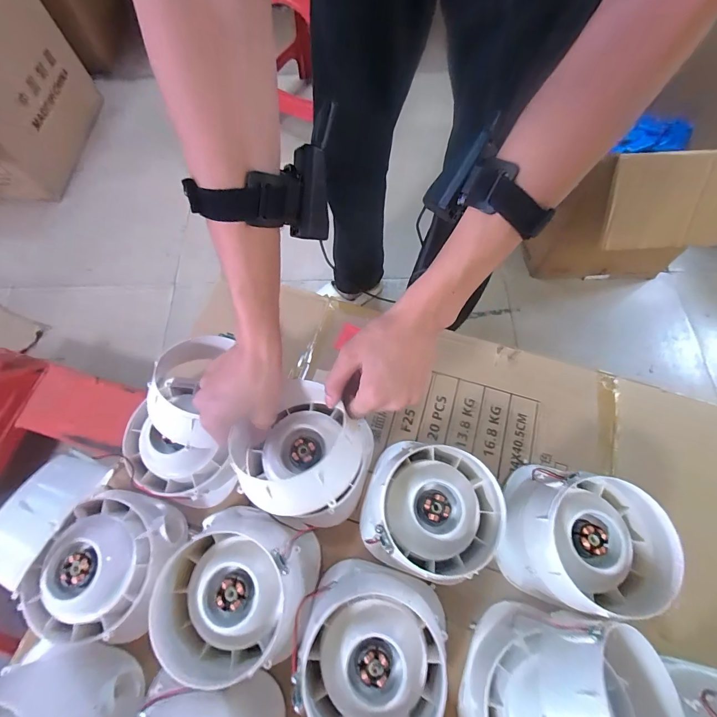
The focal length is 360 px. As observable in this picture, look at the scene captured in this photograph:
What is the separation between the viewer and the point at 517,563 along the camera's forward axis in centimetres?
37.3

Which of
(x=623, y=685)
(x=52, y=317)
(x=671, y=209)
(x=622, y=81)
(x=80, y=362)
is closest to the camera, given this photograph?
(x=622, y=81)

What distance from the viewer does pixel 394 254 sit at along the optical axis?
1.103 meters

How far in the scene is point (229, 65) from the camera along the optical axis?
0.205m

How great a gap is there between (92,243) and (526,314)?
4.787 feet

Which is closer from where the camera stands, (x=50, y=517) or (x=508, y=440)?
(x=50, y=517)

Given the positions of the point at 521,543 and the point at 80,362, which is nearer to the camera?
the point at 521,543

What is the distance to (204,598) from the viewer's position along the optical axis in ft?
1.084

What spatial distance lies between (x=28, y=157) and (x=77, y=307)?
1.550 ft

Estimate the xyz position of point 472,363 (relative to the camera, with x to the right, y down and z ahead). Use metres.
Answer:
(0.159, 0.007, 0.506)

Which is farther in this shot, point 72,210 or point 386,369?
point 72,210

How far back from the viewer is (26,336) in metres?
0.994

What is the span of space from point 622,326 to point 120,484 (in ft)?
4.006

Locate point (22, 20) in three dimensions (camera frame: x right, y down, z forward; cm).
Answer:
(-96.4, -96.9, 103.9)

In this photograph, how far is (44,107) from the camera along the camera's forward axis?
1.120 meters

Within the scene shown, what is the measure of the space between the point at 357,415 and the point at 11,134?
139.7 cm

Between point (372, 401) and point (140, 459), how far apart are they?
0.915 ft

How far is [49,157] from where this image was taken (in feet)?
3.807

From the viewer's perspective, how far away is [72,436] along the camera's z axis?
2.665 feet

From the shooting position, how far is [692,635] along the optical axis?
1.249ft

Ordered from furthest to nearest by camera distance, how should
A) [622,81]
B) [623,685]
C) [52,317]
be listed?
[52,317]
[623,685]
[622,81]

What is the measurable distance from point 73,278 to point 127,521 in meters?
1.147

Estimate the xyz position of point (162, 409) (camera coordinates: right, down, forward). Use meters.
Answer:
(-0.203, 0.052, 0.374)
